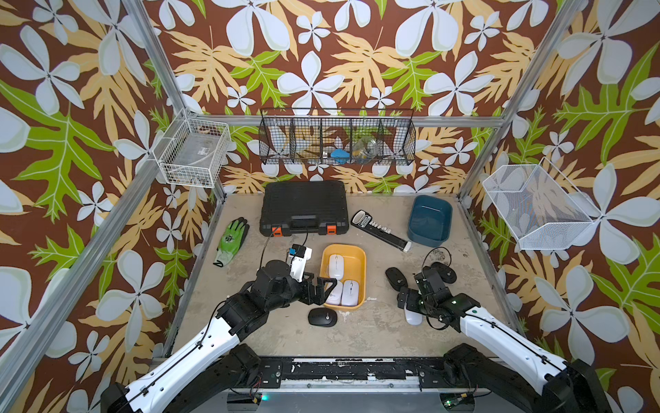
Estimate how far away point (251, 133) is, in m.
1.002
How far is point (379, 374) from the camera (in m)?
0.764
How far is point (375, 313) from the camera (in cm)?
87.7
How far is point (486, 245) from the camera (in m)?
1.089
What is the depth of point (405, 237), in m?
1.069
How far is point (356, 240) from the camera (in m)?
1.075
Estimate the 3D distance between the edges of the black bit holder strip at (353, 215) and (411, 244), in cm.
27.2
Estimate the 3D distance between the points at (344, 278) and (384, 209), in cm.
40.4
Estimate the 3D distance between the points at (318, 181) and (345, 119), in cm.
34.9
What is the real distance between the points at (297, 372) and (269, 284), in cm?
40.7
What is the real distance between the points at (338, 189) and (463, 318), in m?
0.752
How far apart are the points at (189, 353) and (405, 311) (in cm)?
65.6
